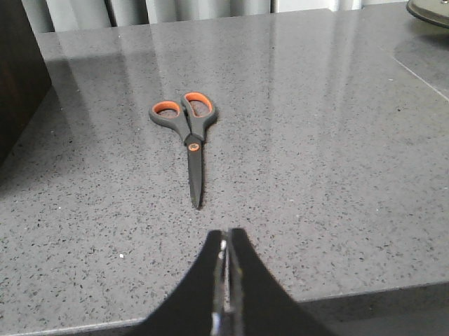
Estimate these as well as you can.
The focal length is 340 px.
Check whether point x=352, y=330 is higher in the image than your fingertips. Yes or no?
No
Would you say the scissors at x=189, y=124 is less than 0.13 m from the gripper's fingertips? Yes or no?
No
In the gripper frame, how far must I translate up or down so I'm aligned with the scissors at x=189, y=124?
Down by 0.029 m
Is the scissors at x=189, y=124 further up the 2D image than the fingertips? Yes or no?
Yes
